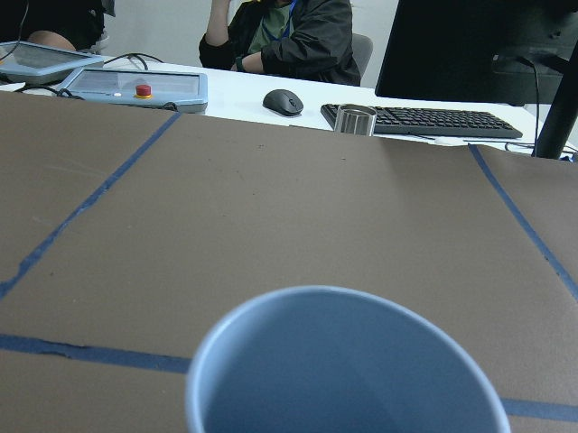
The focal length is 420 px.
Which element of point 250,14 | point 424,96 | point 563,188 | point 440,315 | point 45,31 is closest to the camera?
point 440,315

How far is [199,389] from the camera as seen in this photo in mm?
117

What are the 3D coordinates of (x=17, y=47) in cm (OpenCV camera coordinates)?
(-69.7, -43.0, 106.2)

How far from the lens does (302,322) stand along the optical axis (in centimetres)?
14.8

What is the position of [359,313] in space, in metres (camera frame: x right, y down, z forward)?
(0.024, 0.034, 0.145)

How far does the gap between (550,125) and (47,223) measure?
0.68 m

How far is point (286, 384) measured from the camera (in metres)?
0.15

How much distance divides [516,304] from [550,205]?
202 millimetres

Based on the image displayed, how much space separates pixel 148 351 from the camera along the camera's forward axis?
234 millimetres

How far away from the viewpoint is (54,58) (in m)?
1.00

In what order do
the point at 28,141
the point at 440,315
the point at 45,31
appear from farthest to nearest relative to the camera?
the point at 45,31 → the point at 28,141 → the point at 440,315

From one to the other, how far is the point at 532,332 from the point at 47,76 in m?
1.01

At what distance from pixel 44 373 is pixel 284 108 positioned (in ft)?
2.57

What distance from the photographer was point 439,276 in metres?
0.32

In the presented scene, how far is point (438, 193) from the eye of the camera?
1.457 feet

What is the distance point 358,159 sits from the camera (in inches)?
19.69

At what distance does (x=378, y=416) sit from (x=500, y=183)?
40.8 centimetres

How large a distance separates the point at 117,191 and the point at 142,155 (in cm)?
8.2

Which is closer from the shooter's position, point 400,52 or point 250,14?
point 400,52

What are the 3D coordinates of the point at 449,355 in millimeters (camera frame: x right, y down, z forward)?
(49, 43, 129)

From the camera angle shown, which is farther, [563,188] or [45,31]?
[45,31]

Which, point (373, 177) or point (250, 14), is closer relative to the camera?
point (373, 177)

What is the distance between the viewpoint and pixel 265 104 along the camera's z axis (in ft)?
3.14
